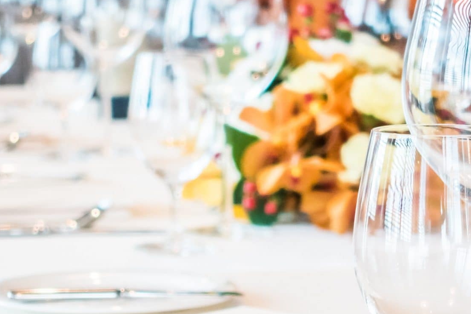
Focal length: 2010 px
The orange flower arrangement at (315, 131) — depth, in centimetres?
151.1
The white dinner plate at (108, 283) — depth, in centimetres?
123.6
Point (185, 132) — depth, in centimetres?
141.8
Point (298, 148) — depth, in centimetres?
151.1
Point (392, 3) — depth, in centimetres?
167.5
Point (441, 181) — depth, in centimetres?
85.6
